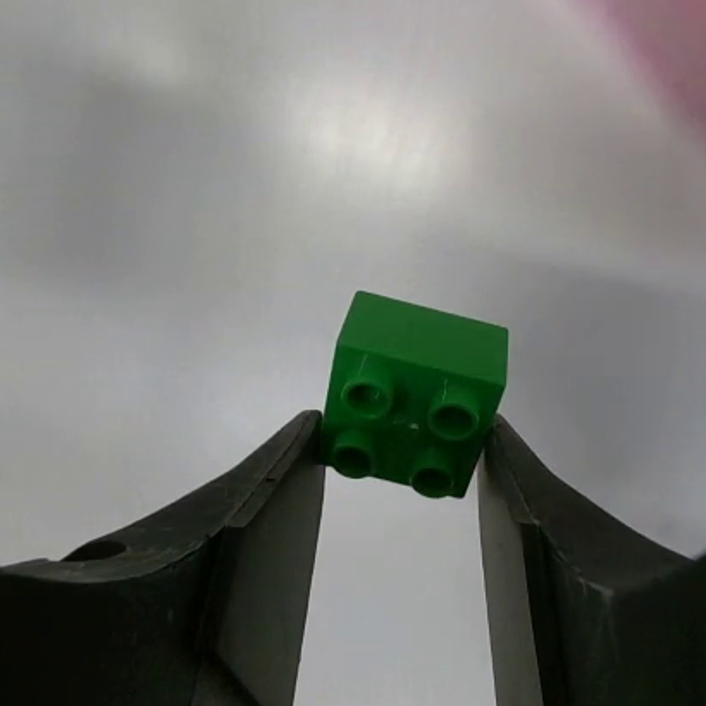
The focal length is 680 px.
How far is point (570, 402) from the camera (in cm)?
25.5
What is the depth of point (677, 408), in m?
0.25
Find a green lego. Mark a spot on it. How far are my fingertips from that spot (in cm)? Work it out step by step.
Where the fingertips would meet: at (400, 429), depth ≈ 14.9 cm
Green lego: at (417, 383), depth ≈ 12.1 cm
Forward = object depth - fingertip depth = 12.1 - 14.9 = -2.8 cm
Right of the fingertips ≈ 0.4 cm
Down from the fingertips ≈ -1.2 cm
Total distance = √(forward² + right² + down²) = √((-2.8)² + 0.4² + (-1.2)²) = 3.1 cm
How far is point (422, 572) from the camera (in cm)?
28.1
